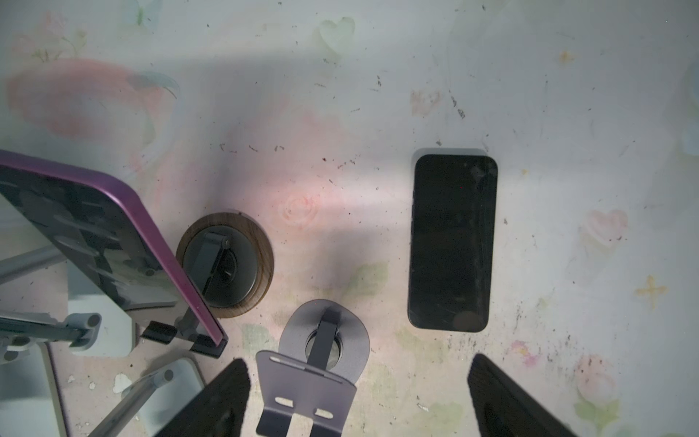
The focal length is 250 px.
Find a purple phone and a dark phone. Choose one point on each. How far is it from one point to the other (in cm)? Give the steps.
Purple phone: at (83, 208), depth ~ 10.8 cm
Dark phone: at (455, 179), depth ~ 22.1 cm
Difference in the image plane ~ 21.4 cm
Depth difference = 22.1 - 10.8 = 11.3 cm
Distance = sqrt(difference in the image plane**2 + depth difference**2) = sqrt(21.4**2 + 11.3**2) = 24.2 cm
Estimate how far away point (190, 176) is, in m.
0.24
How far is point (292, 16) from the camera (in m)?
0.24
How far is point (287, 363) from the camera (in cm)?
14.1
